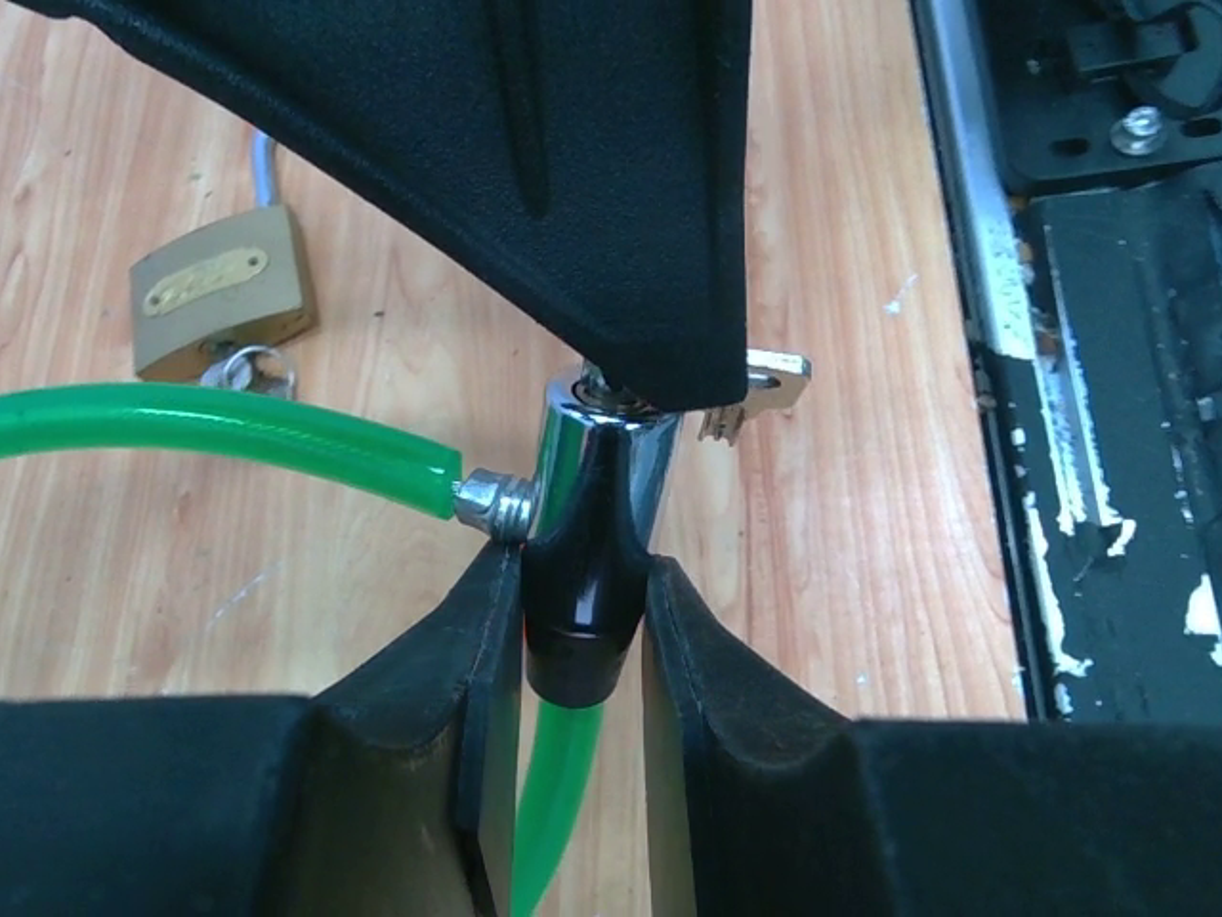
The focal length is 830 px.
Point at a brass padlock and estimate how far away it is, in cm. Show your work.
Location: (222, 291)
Opposite edges: (130, 287), (300, 230)
Size in the image = √((300 - 130)² + (287 - 230)²) = 179 px
Actual size ≈ 6.7 cm
Distance from the camera = focal length · actual size / size in the image = 830 · 6.7 / 179 = 31.1 cm
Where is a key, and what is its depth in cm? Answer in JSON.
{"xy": [764, 375], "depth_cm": 11.8}
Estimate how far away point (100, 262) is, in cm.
33.2
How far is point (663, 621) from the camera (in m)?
0.11
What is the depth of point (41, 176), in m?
0.36
